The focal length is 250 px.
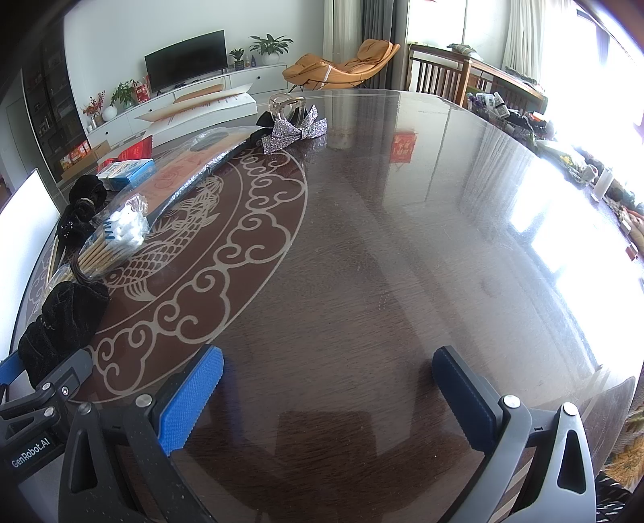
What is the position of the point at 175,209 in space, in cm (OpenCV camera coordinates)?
(-13.2, -5.8, 18.3)

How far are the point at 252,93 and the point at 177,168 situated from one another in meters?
2.627

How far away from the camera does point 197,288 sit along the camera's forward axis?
0.135 metres

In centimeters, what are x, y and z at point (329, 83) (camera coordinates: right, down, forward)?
(2.4, -144.8, 144.5)

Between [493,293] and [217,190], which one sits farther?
[217,190]

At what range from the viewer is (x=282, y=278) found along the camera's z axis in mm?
140

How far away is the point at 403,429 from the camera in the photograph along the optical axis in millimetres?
92

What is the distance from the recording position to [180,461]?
7.8 centimetres

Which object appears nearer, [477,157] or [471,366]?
[471,366]

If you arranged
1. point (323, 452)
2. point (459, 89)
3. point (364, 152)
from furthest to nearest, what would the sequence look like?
point (459, 89) > point (364, 152) > point (323, 452)

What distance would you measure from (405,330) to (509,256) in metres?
0.114

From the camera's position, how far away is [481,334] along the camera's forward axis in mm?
118

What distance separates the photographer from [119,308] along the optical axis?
125mm

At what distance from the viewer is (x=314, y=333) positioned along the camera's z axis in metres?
0.121

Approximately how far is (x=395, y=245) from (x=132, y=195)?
0.249 metres

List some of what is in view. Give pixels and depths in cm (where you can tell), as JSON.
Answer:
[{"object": "bow clip", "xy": [294, 125], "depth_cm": 22.8}, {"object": "swabs", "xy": [117, 233], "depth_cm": 12.3}, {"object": "scrunchie", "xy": [65, 318]}]

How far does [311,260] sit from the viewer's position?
14.8 cm

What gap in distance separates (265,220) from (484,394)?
164mm
